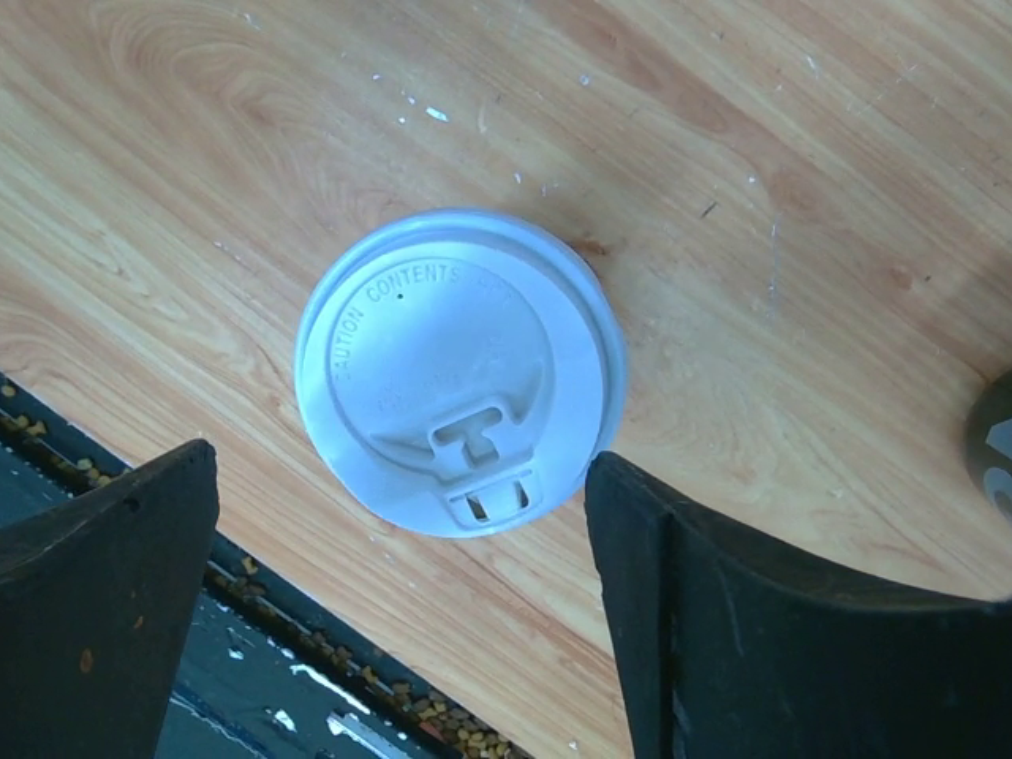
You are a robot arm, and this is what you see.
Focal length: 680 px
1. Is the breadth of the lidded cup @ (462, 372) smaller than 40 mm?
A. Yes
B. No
B
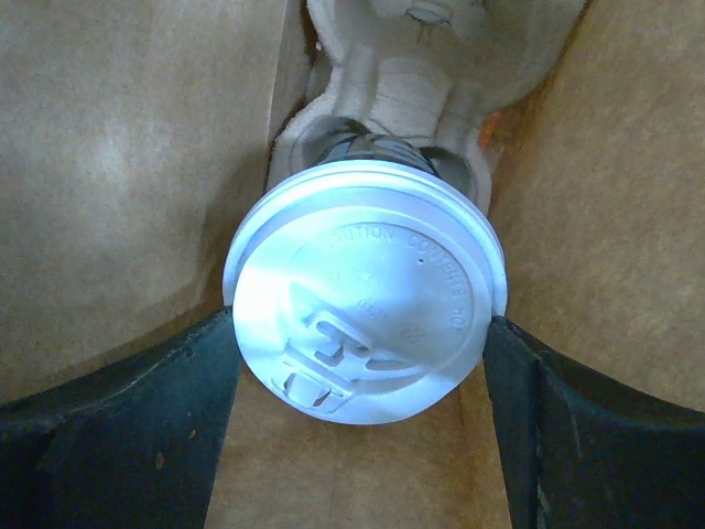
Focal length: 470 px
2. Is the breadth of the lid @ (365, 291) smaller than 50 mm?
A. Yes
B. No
B
